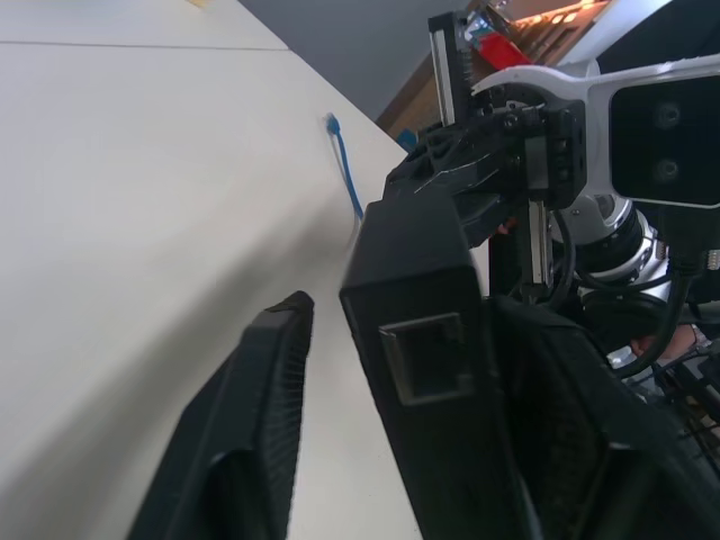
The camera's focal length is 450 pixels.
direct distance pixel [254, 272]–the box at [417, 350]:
8.2 inches
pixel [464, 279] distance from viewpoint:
3.0 inches
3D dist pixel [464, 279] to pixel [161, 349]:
6.5 inches
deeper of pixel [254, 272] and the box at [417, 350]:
Pixel [254, 272]
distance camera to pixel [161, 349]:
7.8 inches
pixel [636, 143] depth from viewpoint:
5.8 inches
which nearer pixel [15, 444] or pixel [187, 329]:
Pixel [15, 444]
